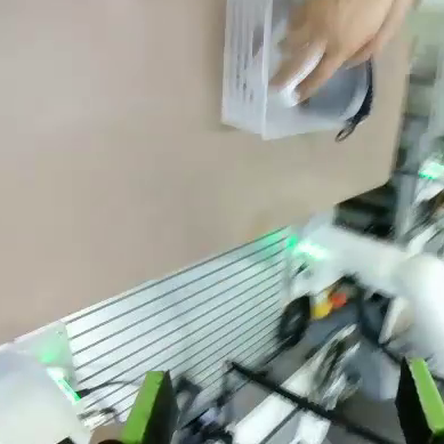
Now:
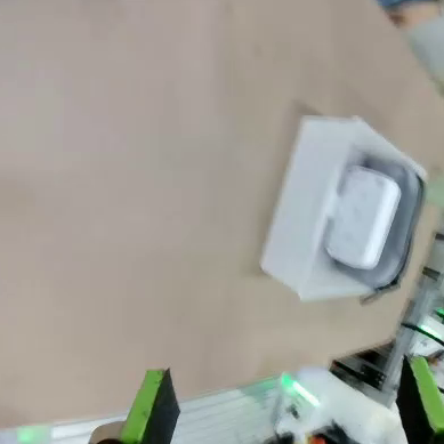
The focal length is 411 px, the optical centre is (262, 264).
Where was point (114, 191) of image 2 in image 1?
[52, 80]
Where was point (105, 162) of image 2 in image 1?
[36, 56]
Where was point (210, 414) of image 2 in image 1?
[223, 290]
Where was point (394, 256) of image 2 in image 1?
[358, 87]
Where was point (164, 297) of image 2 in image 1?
[131, 169]
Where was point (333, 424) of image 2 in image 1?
[349, 276]
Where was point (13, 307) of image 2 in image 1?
out of view
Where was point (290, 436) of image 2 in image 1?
[309, 297]
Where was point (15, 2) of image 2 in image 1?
out of view
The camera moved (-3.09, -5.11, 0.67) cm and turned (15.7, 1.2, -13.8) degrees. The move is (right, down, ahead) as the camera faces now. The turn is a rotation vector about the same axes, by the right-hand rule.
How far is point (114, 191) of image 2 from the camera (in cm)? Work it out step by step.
In image 1: (52, 80)
Lens distortion: too large to triangulate
Depth ≈ 33.1 cm
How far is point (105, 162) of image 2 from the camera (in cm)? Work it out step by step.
In image 1: (36, 56)
Lens distortion: too large to triangulate
Depth ≈ 31.4 cm
